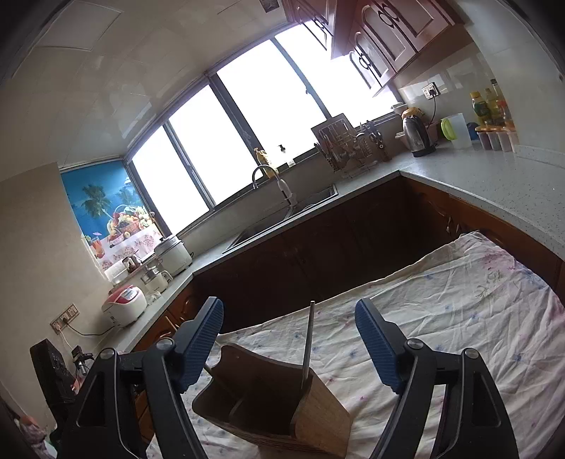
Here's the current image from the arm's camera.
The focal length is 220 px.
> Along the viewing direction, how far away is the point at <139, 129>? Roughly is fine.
Approx. 6 feet
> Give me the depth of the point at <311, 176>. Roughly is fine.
Approx. 5 feet
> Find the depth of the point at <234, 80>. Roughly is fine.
Approx. 5 feet
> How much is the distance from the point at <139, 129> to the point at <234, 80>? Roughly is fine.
Approx. 4 feet
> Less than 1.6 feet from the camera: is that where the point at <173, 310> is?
No
